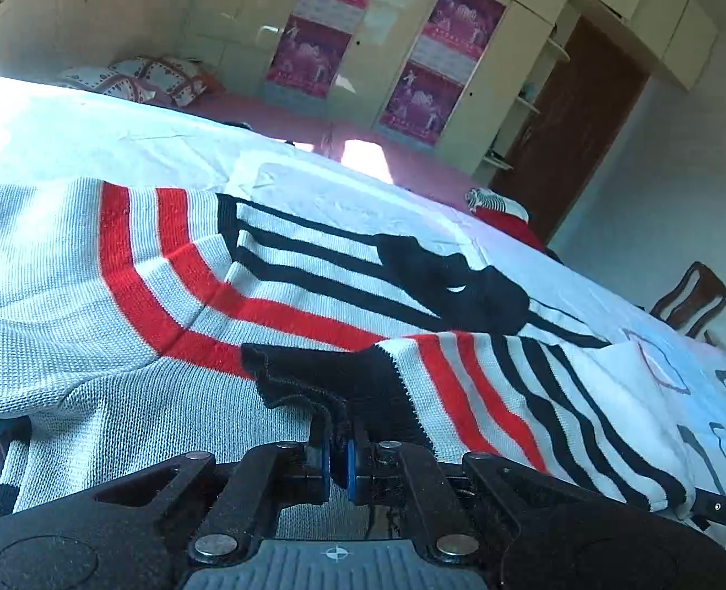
Please tell me the depth of point [405, 48] as seen from the camera. Report lengths in m. Tell me briefly.
Answer: Close to 2.17 m.
Point to a brown door, then give the depth in m. Don't guess: give None if it isn't shown.
Answer: [574, 128], 2.89 m
Where in the image do you see the wooden chair, and how far from the camera (in m)? Don't guess: give None if it isn't shown.
Answer: [692, 298], 1.98 m
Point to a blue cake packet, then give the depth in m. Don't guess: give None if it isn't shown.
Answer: None
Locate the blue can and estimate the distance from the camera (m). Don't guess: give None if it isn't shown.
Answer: None
